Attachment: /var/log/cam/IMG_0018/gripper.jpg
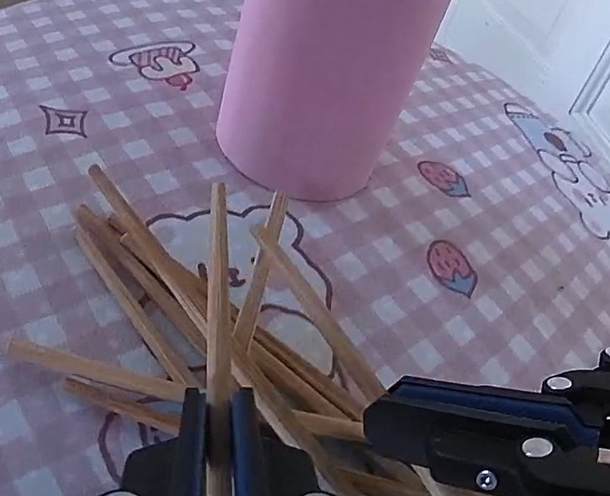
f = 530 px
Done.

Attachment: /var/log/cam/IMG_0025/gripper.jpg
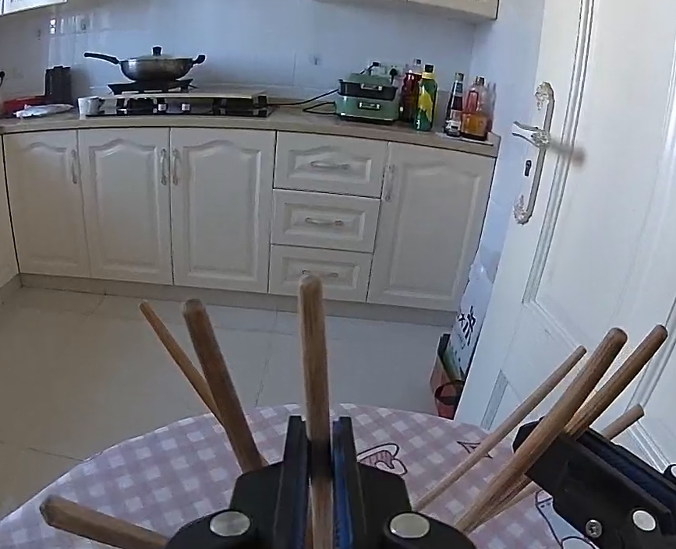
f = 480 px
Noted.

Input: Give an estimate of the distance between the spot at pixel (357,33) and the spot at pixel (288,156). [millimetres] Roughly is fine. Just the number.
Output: 752
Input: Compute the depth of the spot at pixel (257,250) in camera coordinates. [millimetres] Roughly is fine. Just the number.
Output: 1843
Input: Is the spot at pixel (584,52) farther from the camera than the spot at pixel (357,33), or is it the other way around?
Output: spot at pixel (357,33)
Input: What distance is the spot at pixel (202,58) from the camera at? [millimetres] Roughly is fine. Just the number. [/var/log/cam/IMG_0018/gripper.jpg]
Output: 290
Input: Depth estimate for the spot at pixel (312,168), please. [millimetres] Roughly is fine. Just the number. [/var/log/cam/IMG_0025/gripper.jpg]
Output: 1705
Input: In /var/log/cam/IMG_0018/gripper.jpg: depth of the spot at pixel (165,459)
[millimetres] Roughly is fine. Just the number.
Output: 90
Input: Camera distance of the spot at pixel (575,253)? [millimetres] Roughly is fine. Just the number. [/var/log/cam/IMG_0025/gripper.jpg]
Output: 656
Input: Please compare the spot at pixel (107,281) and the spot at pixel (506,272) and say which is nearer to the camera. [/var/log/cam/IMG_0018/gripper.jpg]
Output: spot at pixel (107,281)
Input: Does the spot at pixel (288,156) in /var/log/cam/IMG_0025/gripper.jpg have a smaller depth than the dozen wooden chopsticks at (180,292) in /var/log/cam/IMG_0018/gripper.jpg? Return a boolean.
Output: false
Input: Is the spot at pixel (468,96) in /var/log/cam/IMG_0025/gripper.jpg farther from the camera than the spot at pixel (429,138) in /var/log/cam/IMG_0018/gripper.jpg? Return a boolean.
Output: true
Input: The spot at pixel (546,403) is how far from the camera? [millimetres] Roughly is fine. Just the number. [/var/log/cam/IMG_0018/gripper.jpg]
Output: 115
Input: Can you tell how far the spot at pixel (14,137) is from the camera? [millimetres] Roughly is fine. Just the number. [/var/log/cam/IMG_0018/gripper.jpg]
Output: 207
